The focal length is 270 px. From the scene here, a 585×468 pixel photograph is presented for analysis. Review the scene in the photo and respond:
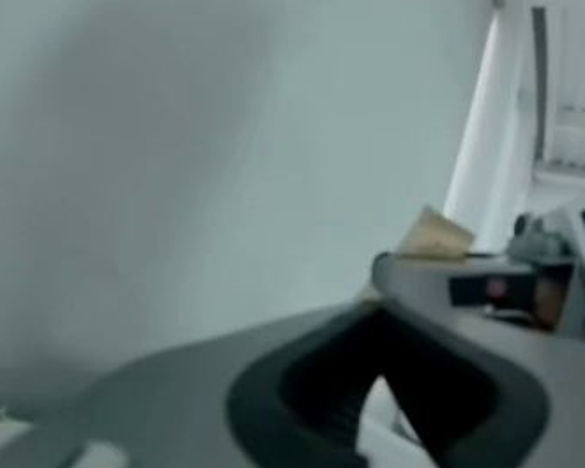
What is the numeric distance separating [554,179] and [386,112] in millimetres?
3689

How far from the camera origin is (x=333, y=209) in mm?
548

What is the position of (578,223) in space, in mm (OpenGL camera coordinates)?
(158, -4, -97)

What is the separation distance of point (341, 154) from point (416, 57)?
0.386m

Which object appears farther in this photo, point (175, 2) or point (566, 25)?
point (566, 25)

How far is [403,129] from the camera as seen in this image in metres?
0.624

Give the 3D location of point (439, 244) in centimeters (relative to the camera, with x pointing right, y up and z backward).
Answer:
(9.9, -1.1, -16.7)

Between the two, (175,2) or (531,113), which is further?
(531,113)

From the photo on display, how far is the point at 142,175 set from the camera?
12.29 inches

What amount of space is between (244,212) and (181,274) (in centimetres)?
12.6

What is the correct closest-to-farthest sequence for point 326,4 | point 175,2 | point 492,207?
point 175,2 < point 326,4 < point 492,207

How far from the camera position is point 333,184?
0.523 meters

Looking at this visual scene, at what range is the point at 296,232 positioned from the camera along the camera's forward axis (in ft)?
1.649

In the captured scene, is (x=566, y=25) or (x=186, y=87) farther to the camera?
(x=566, y=25)

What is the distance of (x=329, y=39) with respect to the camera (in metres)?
0.387

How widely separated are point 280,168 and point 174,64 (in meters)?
0.218

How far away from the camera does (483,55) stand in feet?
2.820

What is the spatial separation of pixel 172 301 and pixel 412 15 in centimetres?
80.4

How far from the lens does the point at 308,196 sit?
492mm

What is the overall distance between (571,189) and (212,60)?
4308 mm

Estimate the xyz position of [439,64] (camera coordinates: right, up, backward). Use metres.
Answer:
(0.448, 0.537, -0.643)

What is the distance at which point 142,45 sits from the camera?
25.0cm

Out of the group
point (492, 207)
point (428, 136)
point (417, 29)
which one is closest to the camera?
point (417, 29)
